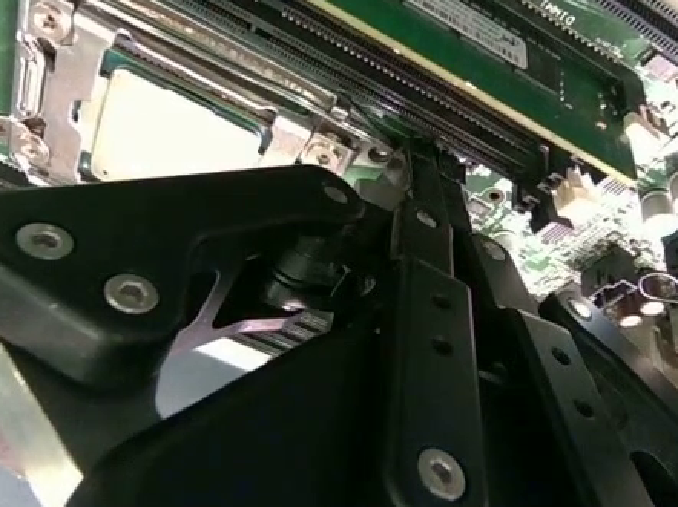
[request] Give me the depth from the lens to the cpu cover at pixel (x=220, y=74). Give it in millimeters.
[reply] 142 mm.
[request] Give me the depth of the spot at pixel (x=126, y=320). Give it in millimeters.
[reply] 71 mm.
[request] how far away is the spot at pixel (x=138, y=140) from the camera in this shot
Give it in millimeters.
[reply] 157 mm.
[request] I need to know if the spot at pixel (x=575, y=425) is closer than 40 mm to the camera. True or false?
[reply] False.
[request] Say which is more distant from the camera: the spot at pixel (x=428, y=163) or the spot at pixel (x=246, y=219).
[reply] The spot at pixel (x=428, y=163).
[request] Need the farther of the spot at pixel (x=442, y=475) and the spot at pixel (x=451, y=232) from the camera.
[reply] The spot at pixel (x=451, y=232).
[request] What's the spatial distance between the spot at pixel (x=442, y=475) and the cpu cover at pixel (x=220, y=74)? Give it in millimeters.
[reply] 108 mm.
